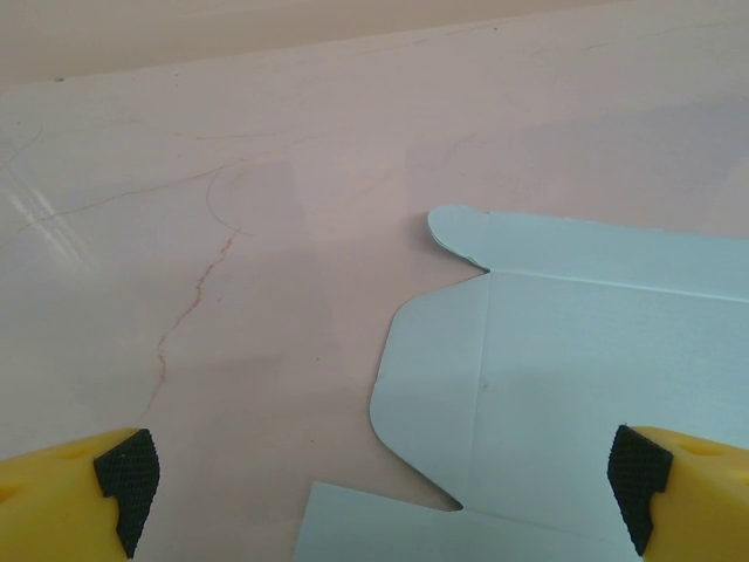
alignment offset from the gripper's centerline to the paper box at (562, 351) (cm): 7 right; 3 down
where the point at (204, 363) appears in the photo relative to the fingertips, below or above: above
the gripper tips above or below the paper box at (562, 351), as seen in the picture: below
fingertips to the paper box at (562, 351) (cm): 11
